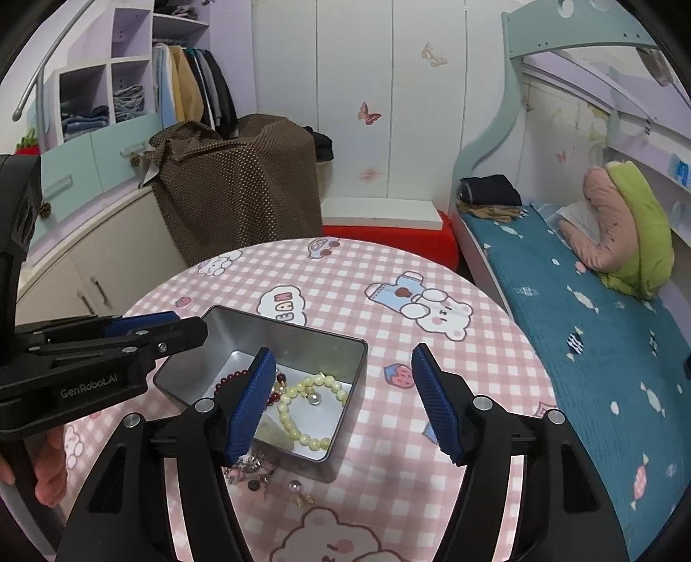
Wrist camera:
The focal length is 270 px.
### please estimate depth for pixel x=434, y=286
(Unit: cm) Say it as you would aloud.
thirty-four centimetres

### please estimate depth for pixel x=384, y=326
(Unit: cm) Say it as you would aloud.
twenty-nine centimetres

### please estimate depth for pixel x=389, y=185
(Unit: cm) Say it as you would aloud.
one hundred forty-six centimetres

### please estimate depth for the pearl earring near x=295, y=486
(Unit: cm) Say it as you would aloud.
sixteen centimetres

### please estimate depth for pixel x=411, y=217
(Unit: cm) Say it as you would aloud.
one hundred twenty-eight centimetres

### please estimate depth for pixel x=505, y=320
(Unit: cm) Say it as you would aloud.
twenty-eight centimetres

### Between pixel x=140, y=325 and pixel x=299, y=74, which is nearer the lens?
pixel x=140, y=325

### Based on this photo, what's the distance between pixel x=384, y=326 and the pearl earring near x=295, y=486 (cm)? Say it as you would aloud.
nineteen centimetres

